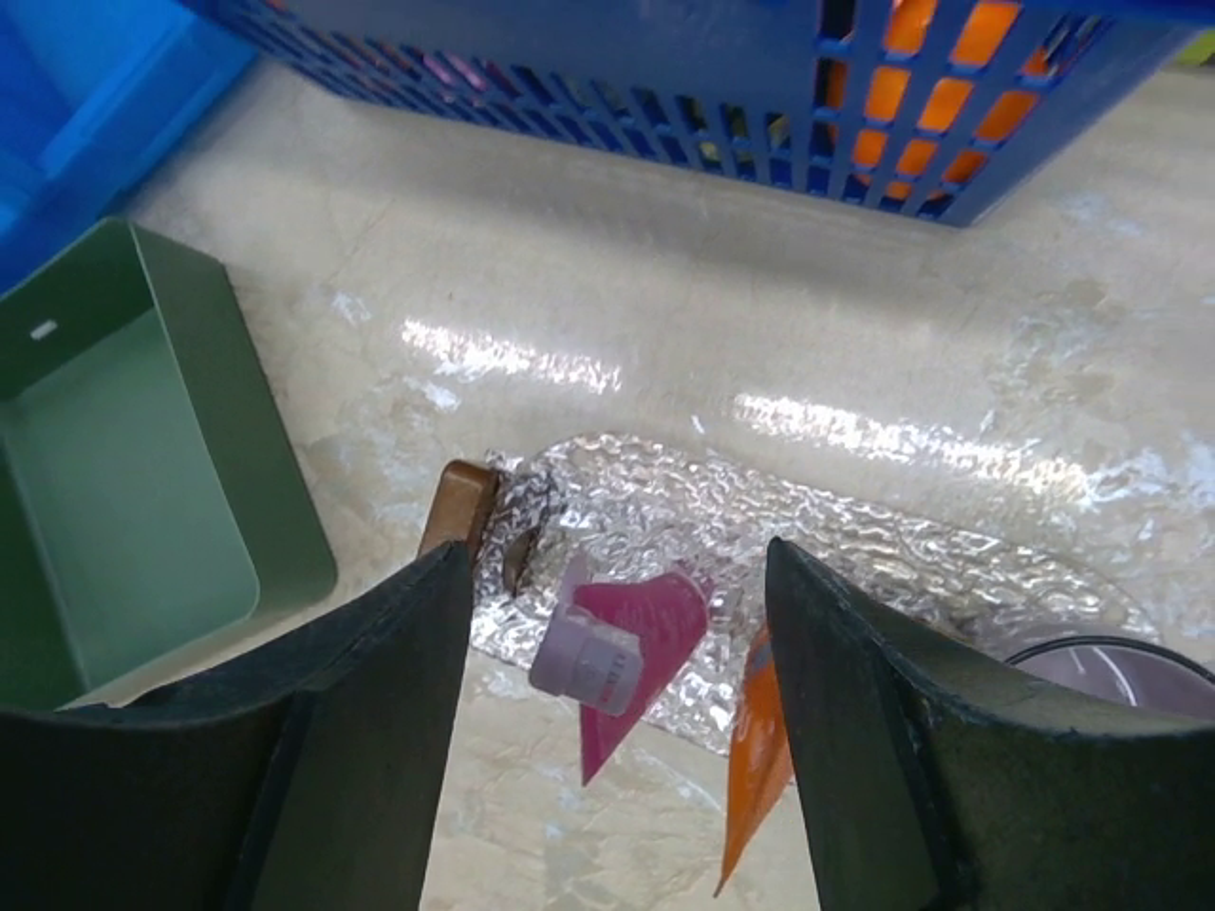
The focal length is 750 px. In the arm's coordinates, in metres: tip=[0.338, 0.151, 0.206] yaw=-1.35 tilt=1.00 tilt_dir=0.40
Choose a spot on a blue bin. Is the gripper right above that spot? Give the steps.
Blue bin: at (107, 80)
Where the gripper would land: (731, 549)
Gap right in the picture ≈ -0.291 m
Gap up in the picture ≈ 0.225 m
Picture right, in the arm's axes = (cos(yaw), sin(yaw)) = (cos(-1.35), sin(-1.35)) = (0.219, -0.976)
Picture up, in the arm's axes = (-sin(yaw), cos(yaw)) = (0.976, 0.219)
Move = gap right * picture right + gap up * picture up = -0.291 * (0.219, -0.976) + 0.225 * (0.976, 0.219) = (0.156, 0.333) m
New position = tip + move = (0.338, 0.151) + (0.156, 0.333) = (0.494, 0.484) m
Distance to move = sqrt(0.156^2 + 0.333^2) = 0.368 m
Lined up (within 0.02 m)? 0.368 >= 0.02, so no
